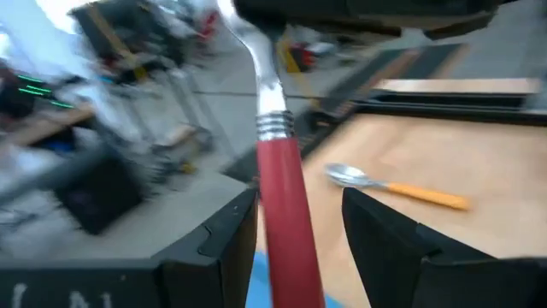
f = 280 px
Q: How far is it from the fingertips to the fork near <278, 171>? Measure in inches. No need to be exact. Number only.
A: 1
